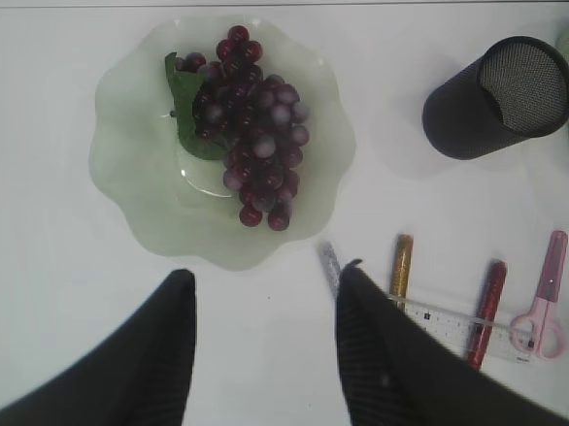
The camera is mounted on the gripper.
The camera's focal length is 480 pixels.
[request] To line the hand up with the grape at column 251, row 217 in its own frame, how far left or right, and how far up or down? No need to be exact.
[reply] Move 0.01 m left and 0.09 m down.
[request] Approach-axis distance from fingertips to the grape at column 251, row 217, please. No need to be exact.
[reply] About 0.24 m along the axis.
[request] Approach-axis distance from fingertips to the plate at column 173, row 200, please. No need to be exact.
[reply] About 0.29 m along the axis.
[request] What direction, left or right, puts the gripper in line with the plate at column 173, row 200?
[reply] That's left.
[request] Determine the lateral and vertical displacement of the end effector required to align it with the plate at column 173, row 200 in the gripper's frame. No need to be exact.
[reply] Move the gripper 0.08 m left and 0.10 m down.
